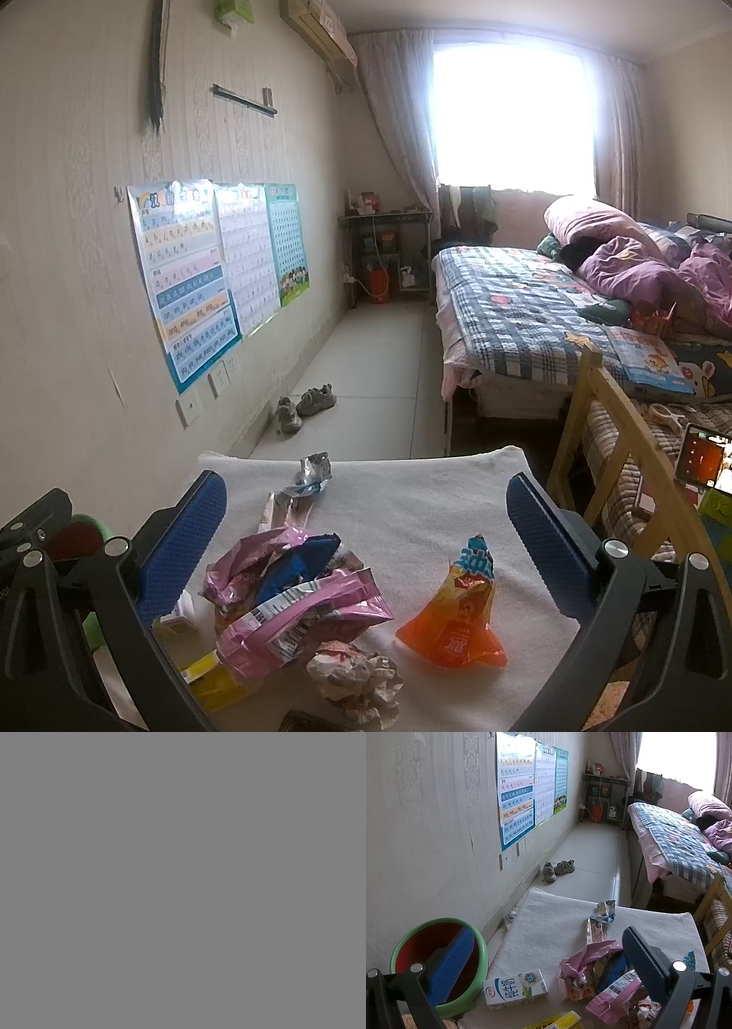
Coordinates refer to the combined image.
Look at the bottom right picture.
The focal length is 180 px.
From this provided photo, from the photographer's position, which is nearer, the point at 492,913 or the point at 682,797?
the point at 492,913

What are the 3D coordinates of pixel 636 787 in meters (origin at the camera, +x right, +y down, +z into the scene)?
(1.345, -1.424, 2.332)

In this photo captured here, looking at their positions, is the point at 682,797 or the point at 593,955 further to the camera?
the point at 682,797

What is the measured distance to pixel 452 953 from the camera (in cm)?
8.5

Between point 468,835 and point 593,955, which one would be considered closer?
point 593,955

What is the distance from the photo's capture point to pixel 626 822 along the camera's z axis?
2.409 meters

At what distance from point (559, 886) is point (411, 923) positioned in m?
1.005

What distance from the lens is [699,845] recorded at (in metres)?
0.930

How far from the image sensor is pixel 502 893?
3.233 feet

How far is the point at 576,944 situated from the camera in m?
0.402

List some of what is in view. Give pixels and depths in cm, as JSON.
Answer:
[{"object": "silver wrapper", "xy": [604, 911], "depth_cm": 43.8}, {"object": "white towel-covered table", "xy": [549, 922], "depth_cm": 45.3}, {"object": "milk carton", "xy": [516, 989], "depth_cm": 27.1}]

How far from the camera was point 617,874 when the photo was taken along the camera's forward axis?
1.466 meters

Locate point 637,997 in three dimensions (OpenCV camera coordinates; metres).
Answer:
(0.146, 0.194, 0.231)

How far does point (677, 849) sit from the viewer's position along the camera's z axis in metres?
0.774

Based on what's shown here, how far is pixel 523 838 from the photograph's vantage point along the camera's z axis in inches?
42.53

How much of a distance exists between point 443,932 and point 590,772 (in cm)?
280.8

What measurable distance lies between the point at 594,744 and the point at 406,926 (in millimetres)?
3073

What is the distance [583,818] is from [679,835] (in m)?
1.716
